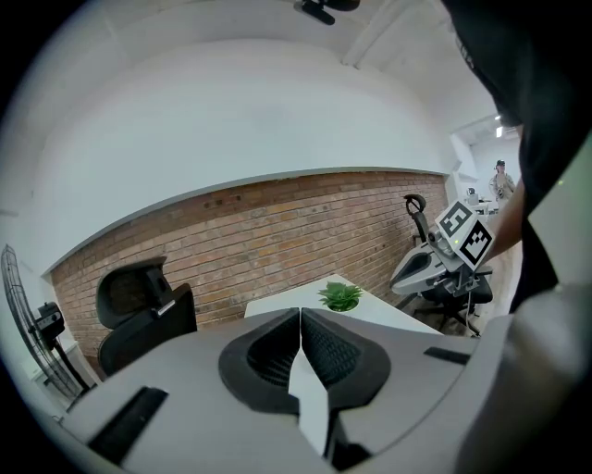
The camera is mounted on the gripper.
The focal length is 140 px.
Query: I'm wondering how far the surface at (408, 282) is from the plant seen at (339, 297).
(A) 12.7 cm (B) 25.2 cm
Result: (B)
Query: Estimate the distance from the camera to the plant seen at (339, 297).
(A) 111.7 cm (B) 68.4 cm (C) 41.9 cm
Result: (C)
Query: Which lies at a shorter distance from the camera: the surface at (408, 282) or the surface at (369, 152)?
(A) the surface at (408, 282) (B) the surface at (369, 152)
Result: (A)
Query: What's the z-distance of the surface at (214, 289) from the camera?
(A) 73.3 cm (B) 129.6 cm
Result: (A)
